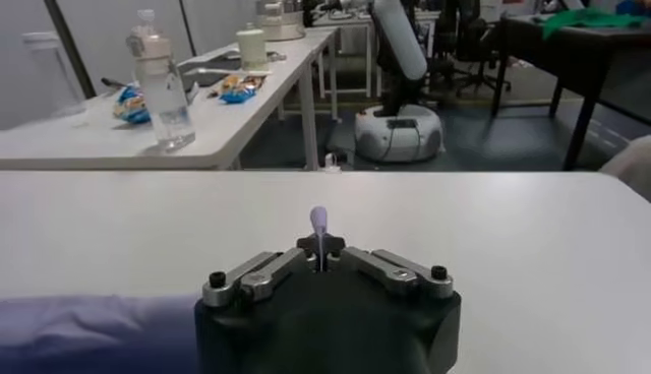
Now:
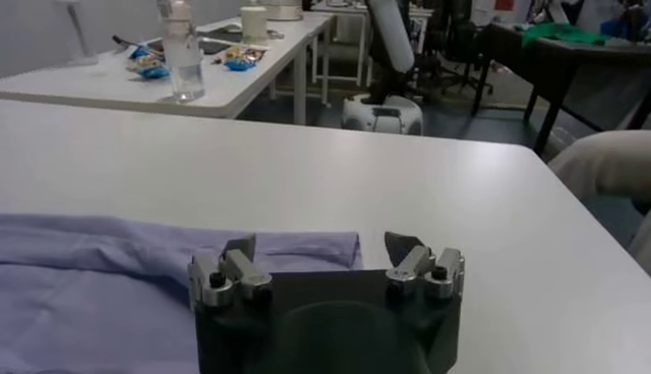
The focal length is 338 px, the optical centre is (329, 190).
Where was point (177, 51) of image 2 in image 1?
[156, 93]
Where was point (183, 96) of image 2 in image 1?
[171, 143]
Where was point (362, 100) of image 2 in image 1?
[375, 113]
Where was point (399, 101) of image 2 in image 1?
[414, 110]
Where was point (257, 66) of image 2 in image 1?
[257, 95]
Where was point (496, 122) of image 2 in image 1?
[520, 121]
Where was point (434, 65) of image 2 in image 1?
[447, 68]
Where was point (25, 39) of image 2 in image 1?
[25, 89]
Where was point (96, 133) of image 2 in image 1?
[58, 208]
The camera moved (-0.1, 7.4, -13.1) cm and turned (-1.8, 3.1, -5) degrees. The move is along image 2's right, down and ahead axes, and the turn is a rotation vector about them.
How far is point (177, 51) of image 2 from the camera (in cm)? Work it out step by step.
Same point in image 1: (156, 93)
Lens distortion: small
With the camera's turn undone = (156, 93) rotated by (1.8, -3.1, 5) degrees = (140, 62)
Shift in x = 140 − 177 = -37 px
Pixels from centre = 140 − 329 = -189 px
Depth = (focal length × move right − pixels from centre × move ahead) ÷ shift = (338 × (-0.1) − (-189) × (-13.1)) ÷ (-37) = (-33.8 − 2475.9) ÷ (-37) = -2509.7 ÷ (-37) = 67.8 cm
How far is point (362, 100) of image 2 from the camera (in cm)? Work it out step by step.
Same point in image 1: (375, 113)
Lens distortion: small
With the camera's turn undone = (375, 113) rotated by (1.8, -3.1, 5) degrees = (364, 106)
Shift in y = 106 − 100 = 6 px, too small to triangulate
Depth ≈ 237.8 cm
